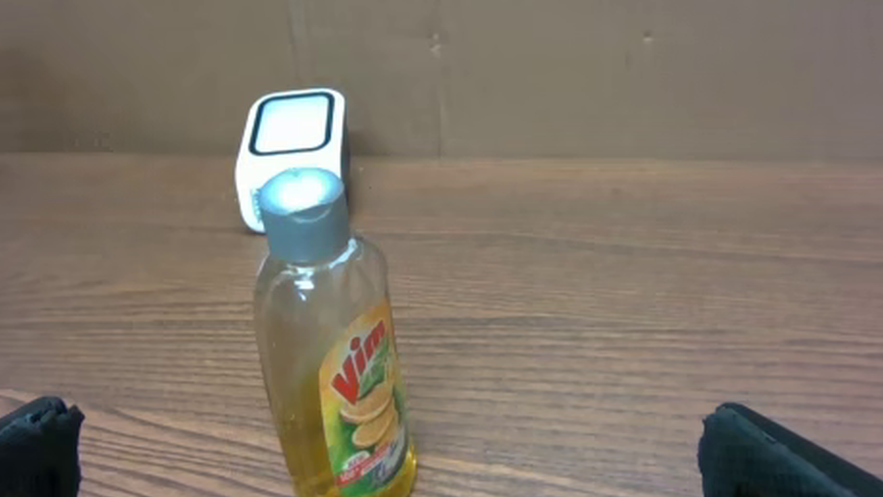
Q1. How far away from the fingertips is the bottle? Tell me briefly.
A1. 144 millimeters away.

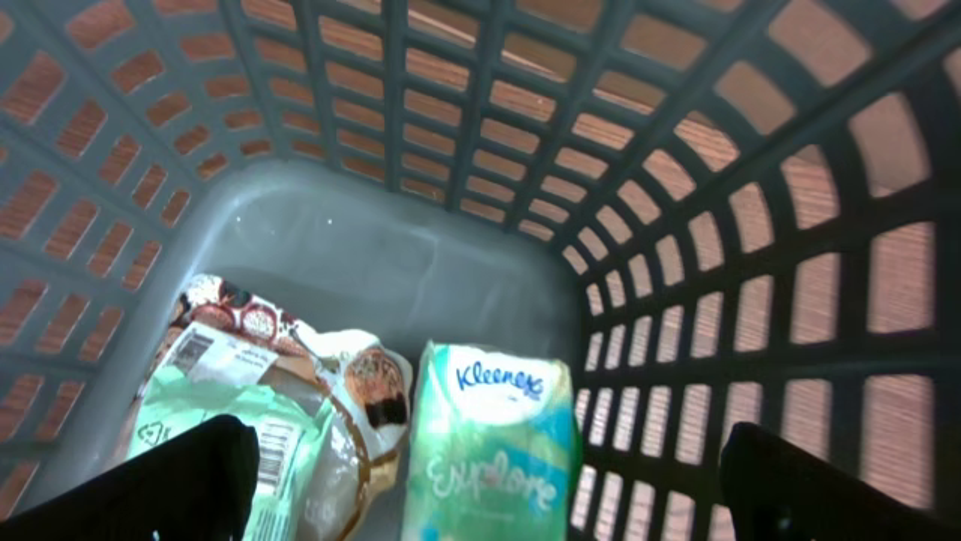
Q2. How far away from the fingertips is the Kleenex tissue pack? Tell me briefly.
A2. 64 millimeters away.

